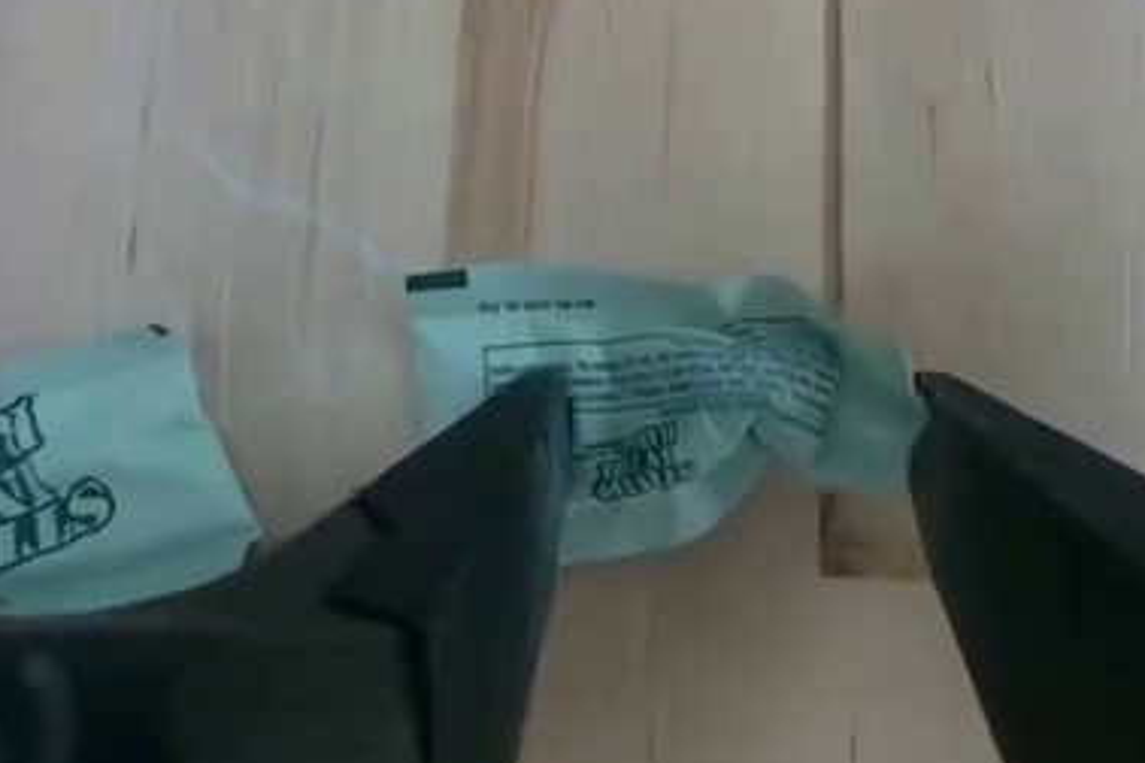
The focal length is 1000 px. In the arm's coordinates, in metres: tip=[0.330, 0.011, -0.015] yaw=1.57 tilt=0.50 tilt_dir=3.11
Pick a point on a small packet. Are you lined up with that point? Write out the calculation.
Small packet: pixel (725, 383)
Going straight down, the gripper lands at: (758, 426)
Offset right in the image ≈ -0.004 m
Offset up in the image ≈ 0.004 m
Image right, in the arm's axes = (cos(yaw), sin(yaw)) = (cos(1.57), sin(1.57)) = (0.001, 1.000)
Image up, in the arm's axes = (-sin(yaw), cos(yaw)) = (-1.000, 0.001)
Move = offset right · image right + offset up · image up = -0.004 · (0.001, 1.000) + 0.004 · (-1.000, 0.001) = (-0.004, -0.004) m
Target = tip + move = (0.330, 0.011) + (-0.004, -0.004) = (0.326, 0.007) m
Distance to move = √((-0.004)² + (-0.004)²) = 0.006 m
Lined up (within 0.02 m)? 0.006 < 0.02, so yes
